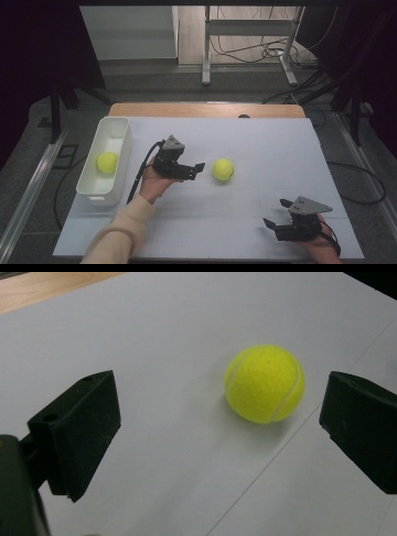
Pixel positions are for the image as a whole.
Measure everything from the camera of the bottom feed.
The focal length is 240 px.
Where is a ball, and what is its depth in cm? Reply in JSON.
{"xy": [265, 383], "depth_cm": 17.6}
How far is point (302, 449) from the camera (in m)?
0.21
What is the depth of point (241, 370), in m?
0.18
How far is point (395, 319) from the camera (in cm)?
36.2
